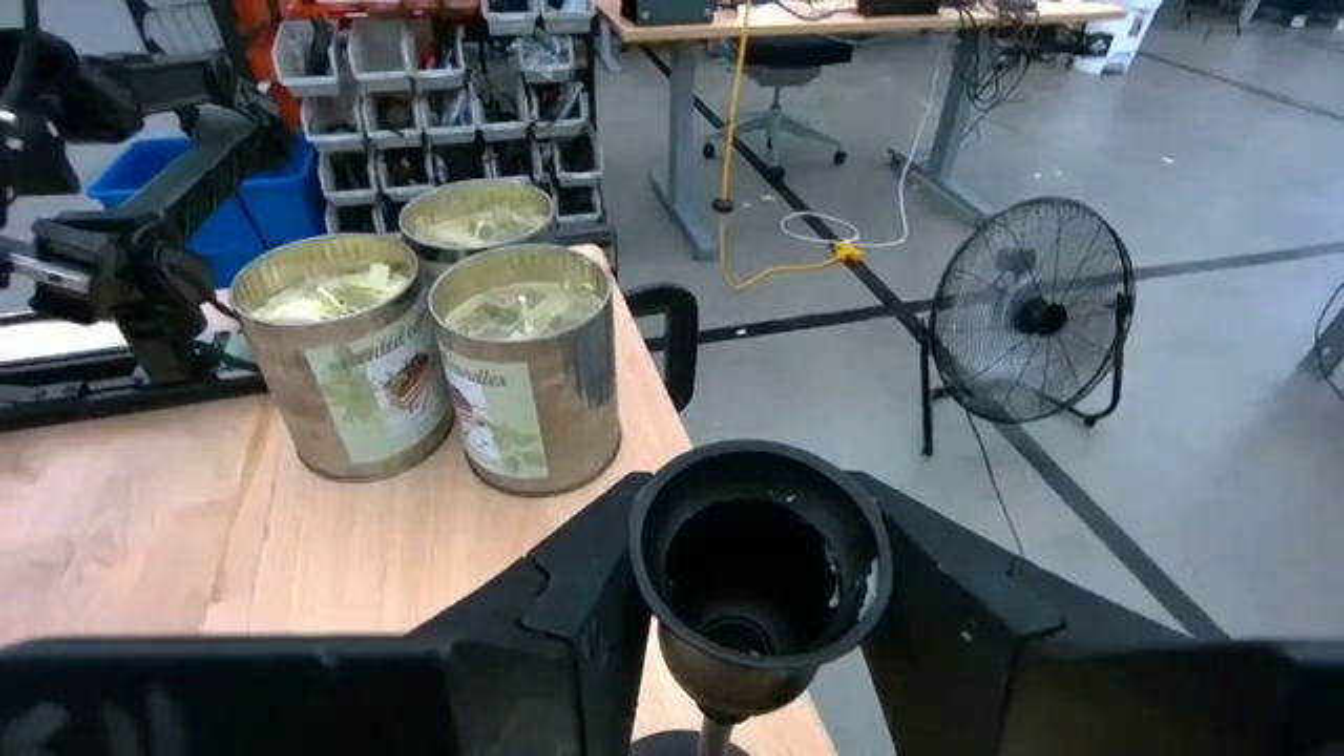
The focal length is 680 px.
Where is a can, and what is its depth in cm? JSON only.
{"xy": [351, 370], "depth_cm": 27.9}
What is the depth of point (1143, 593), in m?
1.433
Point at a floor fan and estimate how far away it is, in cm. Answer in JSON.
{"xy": [1023, 334], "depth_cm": 167.1}
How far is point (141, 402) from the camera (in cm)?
55.6
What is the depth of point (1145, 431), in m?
1.835
